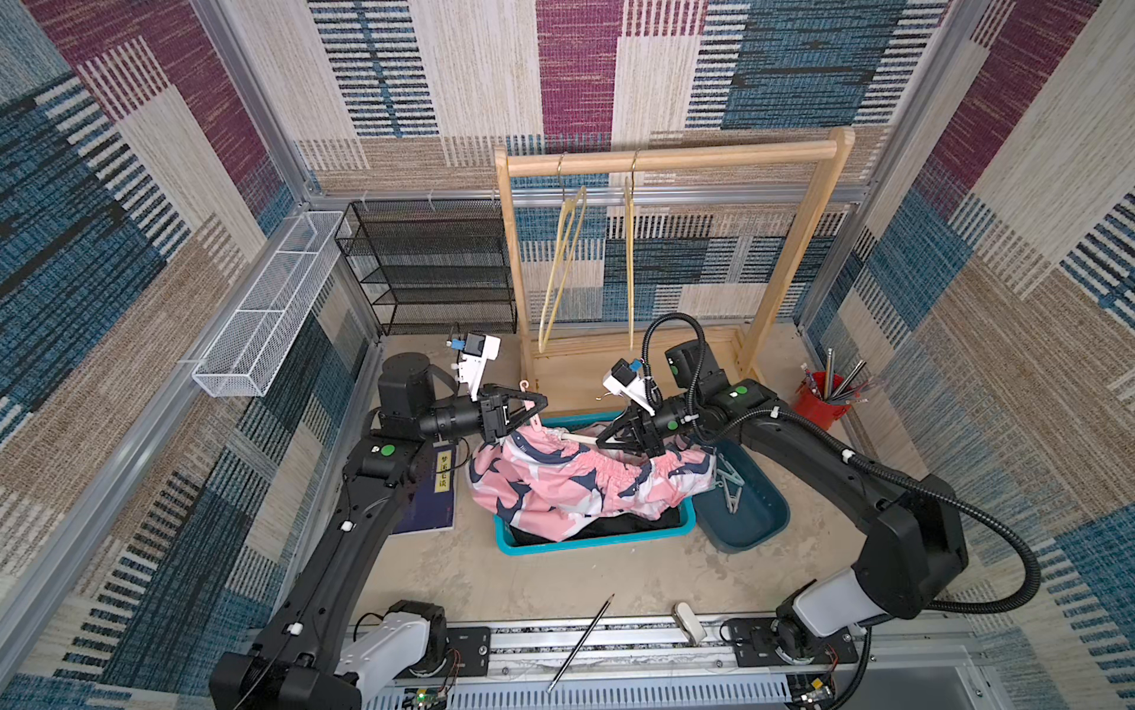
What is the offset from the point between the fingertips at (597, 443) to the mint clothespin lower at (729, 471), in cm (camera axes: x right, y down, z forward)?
28.7, 9.4, 20.5
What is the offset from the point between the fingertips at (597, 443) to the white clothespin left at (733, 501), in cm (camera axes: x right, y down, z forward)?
28.0, 14.3, 16.3
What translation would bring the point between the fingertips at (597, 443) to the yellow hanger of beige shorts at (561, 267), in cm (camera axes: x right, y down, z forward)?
-7.1, -37.8, 40.0
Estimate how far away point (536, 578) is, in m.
0.831
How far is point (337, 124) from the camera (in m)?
0.846
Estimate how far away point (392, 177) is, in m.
0.930
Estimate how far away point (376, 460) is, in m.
0.519
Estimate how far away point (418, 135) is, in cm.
86.4
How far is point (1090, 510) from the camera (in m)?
0.580
